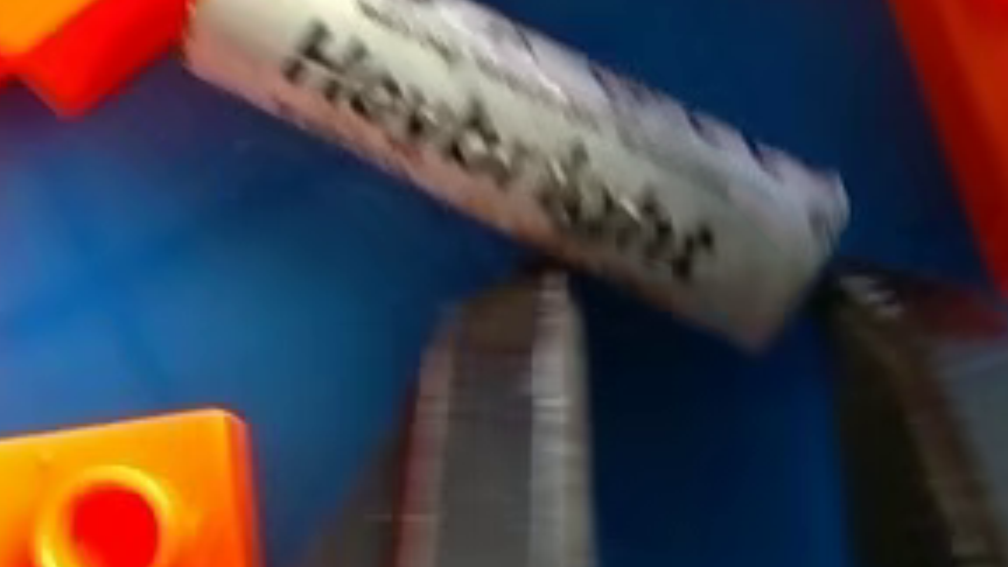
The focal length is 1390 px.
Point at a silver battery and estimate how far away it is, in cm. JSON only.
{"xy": [547, 148], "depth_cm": 9.4}
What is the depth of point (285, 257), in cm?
10.4
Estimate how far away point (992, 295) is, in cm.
10.3
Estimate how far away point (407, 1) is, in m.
0.096
